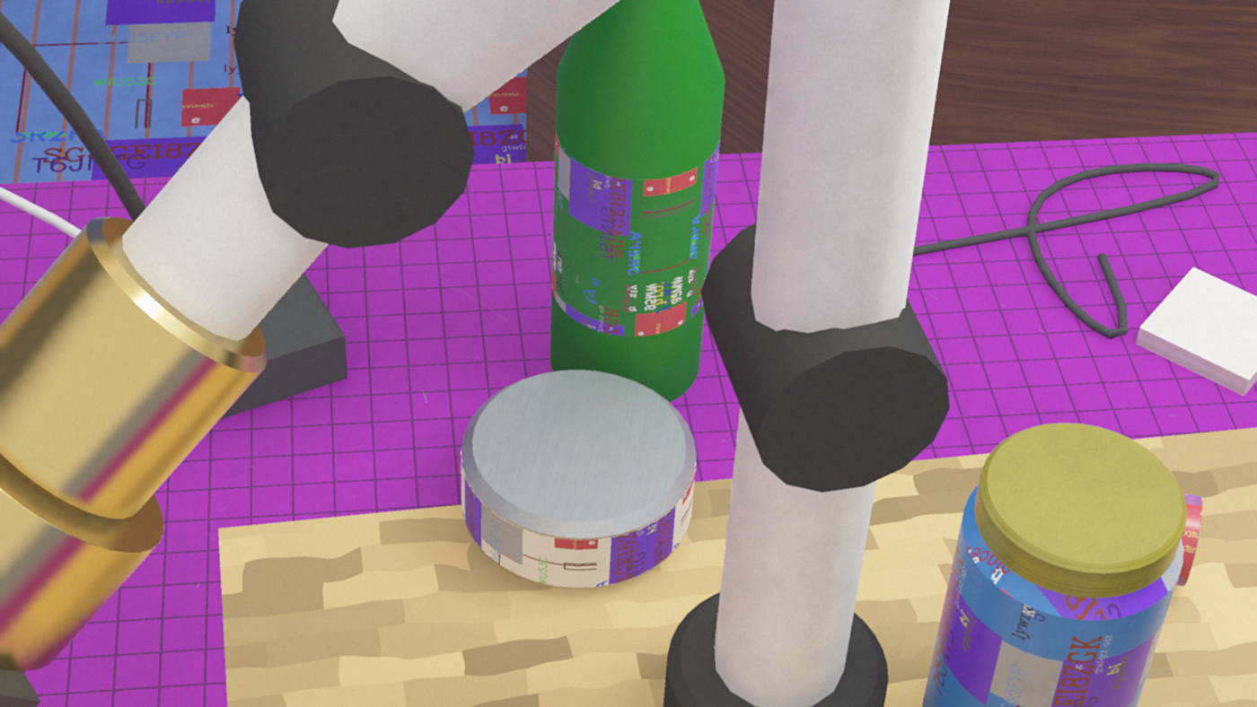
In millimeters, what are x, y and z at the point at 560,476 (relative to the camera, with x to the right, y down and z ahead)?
(-24, 44, 780)

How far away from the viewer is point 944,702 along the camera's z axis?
2.347 feet

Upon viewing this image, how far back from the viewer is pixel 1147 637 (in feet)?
2.208

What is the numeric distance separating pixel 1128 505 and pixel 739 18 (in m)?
1.305

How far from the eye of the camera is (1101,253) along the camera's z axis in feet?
3.061

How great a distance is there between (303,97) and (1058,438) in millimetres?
268

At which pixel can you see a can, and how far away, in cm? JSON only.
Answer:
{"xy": [577, 479], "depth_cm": 78.0}

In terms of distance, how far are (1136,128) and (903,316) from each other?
1.684 m

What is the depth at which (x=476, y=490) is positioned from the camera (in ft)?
2.554

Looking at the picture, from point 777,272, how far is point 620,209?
0.667 ft

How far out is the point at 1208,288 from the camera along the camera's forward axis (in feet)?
2.990

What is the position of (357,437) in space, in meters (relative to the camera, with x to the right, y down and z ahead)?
(-0.103, 0.032, 0.840)

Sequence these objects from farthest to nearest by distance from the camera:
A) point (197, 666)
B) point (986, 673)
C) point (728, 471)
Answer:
point (728, 471)
point (197, 666)
point (986, 673)

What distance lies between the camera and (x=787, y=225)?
1.895ft

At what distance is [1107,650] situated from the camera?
66.5 cm

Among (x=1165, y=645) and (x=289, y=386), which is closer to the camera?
(x=1165, y=645)

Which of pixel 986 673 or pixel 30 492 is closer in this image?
pixel 30 492

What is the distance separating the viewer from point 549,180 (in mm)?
960
